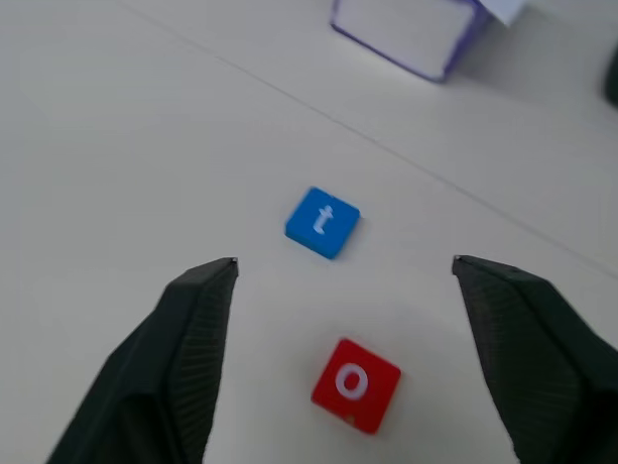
**Question:** Between the spot at (x=255, y=89) and the spot at (x=302, y=258), how far is it? In m, please.
**Answer:** Approx. 0.151 metres.

**Question:** Quick one: the spot at (x=177, y=346) nearer the lens than the spot at (x=255, y=89)?
**Answer:** Yes.

**Question:** I'm trying to tell which is farther from the camera, the spot at (x=343, y=340) or the spot at (x=302, y=258).
**Answer:** The spot at (x=302, y=258).

**Question:** Compare the depth of the spot at (x=352, y=240) and the spot at (x=575, y=341); which is closer to the camera?
**Answer:** The spot at (x=575, y=341).

